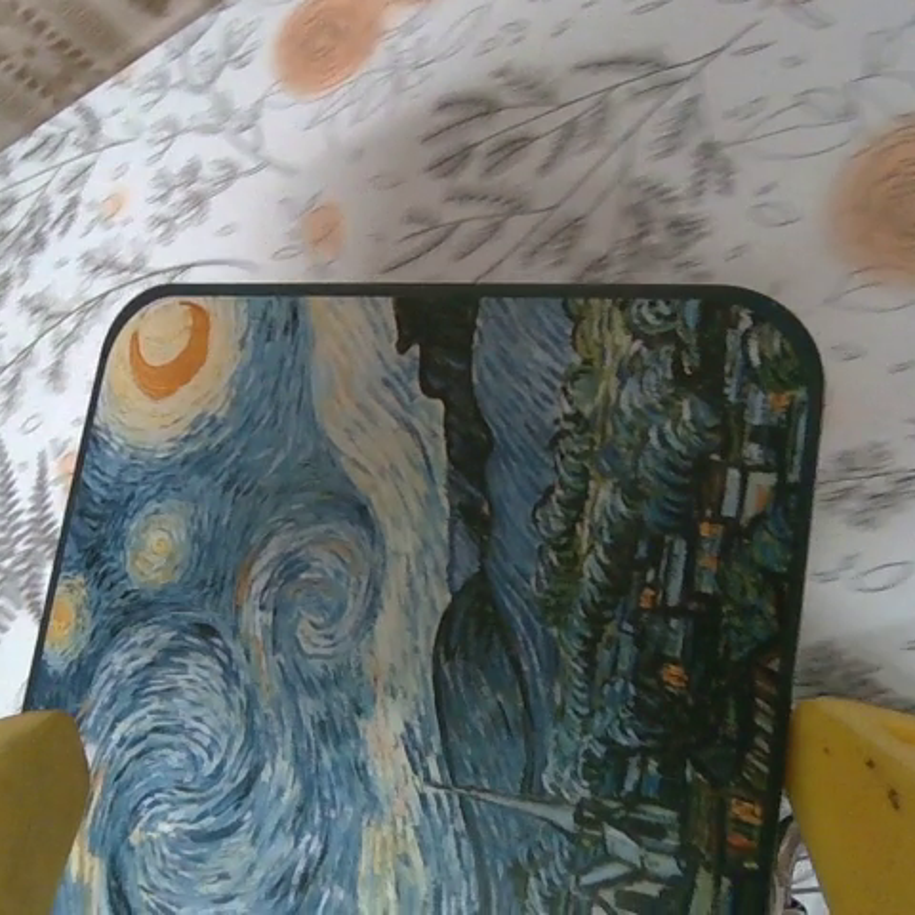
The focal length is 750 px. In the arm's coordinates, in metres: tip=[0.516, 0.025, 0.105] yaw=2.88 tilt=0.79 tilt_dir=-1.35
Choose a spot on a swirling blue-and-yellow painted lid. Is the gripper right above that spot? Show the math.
Swirling blue-and-yellow painted lid: at (439, 574)
Where the gripper would land: (479, 727)
Offset right in the image ≈ -0.006 m
Offset up in the image ≈ 0.021 m
Image right, in the arm's axes = (cos(yaw), sin(yaw)) = (cos(2.88), sin(2.88)) = (-0.966, 0.259)
Image up, in the arm's axes = (-sin(yaw), cos(yaw)) = (-0.259, -0.966)
Move = offset right × image right + offset up × image up = -0.006 × (-0.966, 0.259) + 0.021 × (-0.259, -0.966) = (0.000, -0.022) m
New position = tip + move = (0.516, 0.025) + (0.000, -0.022) = (0.516, 0.003) m
Length of the move = √(0.000² + (-0.022)²) = 0.022 m
Lined up (within 0.02 m)? 0.022 ≥ 0.02, so no
